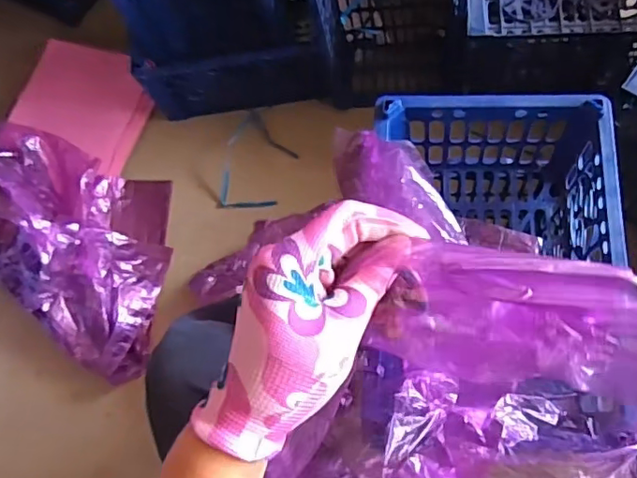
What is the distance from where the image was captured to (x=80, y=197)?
3.481 ft

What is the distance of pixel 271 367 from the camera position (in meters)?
0.255

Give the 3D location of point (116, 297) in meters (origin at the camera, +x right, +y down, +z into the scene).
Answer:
(-0.344, 0.104, 1.026)

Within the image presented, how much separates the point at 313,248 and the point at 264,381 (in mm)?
65

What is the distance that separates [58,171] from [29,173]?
0.046 m

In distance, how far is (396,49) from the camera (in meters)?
1.114

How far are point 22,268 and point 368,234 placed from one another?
95.8 centimetres

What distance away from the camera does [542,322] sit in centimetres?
26.1

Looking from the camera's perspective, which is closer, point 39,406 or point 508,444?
point 508,444

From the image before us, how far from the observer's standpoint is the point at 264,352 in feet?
0.842

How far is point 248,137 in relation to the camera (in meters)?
1.084

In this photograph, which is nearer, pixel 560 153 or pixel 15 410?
pixel 560 153

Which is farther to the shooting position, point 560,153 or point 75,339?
point 75,339

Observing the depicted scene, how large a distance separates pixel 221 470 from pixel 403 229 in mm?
145

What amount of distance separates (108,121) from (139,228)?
215mm

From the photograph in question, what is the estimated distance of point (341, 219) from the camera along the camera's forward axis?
0.262 metres

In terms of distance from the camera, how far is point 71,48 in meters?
1.139

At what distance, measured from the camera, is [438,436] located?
0.413m

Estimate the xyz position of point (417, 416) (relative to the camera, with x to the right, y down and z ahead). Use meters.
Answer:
(0.079, 0.140, 0.423)

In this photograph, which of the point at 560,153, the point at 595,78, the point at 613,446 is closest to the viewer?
the point at 613,446

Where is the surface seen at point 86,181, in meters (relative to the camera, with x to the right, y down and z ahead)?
(-0.407, -0.102, 1.071)

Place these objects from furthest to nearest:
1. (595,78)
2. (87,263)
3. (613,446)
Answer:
(87,263) → (595,78) → (613,446)

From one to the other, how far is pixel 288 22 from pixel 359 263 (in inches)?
39.45
